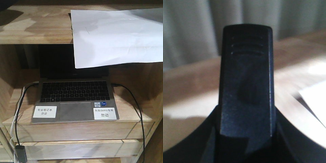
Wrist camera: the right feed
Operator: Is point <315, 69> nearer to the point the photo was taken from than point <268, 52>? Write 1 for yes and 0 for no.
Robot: 0
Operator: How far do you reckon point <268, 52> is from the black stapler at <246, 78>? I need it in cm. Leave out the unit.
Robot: 2.0
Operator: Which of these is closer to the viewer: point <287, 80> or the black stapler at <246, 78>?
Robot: black stapler at <246, 78>
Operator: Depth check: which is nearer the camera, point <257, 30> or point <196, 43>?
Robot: point <257, 30>
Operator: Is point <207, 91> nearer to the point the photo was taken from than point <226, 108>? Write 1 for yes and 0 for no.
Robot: 0
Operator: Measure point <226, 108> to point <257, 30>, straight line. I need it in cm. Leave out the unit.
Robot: 4.9
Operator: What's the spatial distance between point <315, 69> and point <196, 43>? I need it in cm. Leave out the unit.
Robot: 26.4
